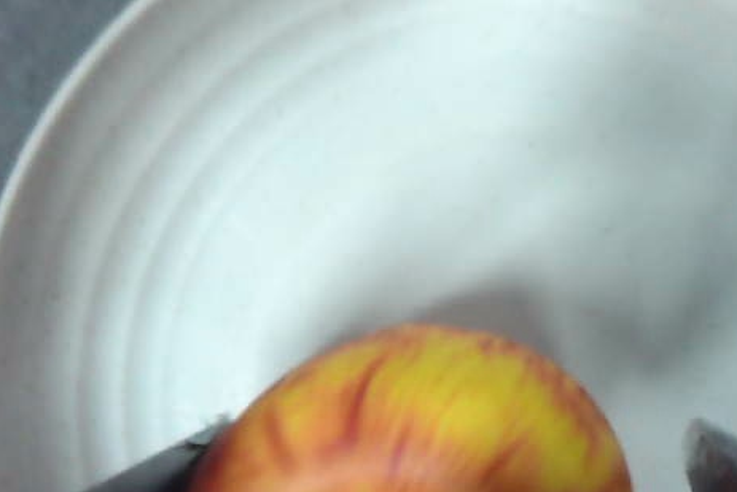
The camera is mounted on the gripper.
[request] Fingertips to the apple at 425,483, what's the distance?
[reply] 45 mm.
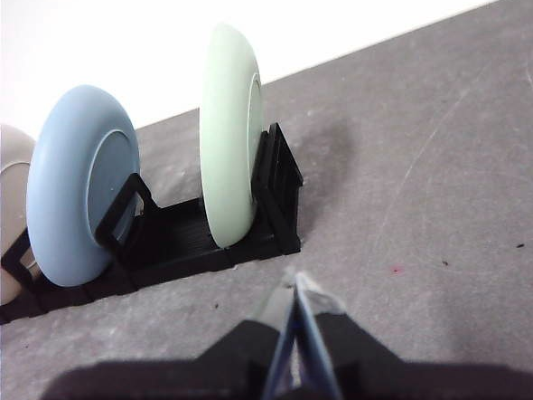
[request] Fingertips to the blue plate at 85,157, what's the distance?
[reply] 285 mm.
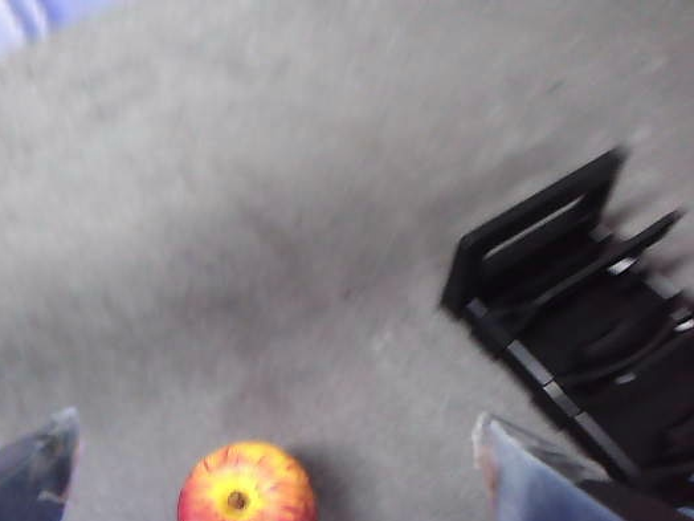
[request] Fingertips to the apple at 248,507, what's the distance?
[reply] 164 mm.
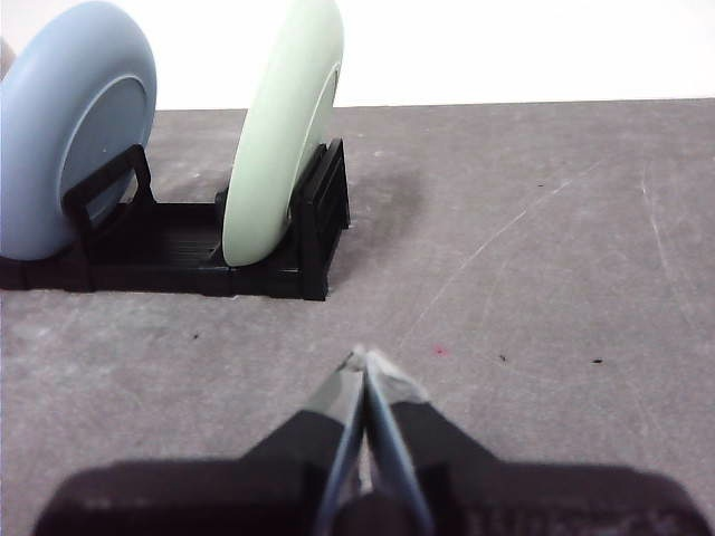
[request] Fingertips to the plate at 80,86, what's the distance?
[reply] 285 mm.
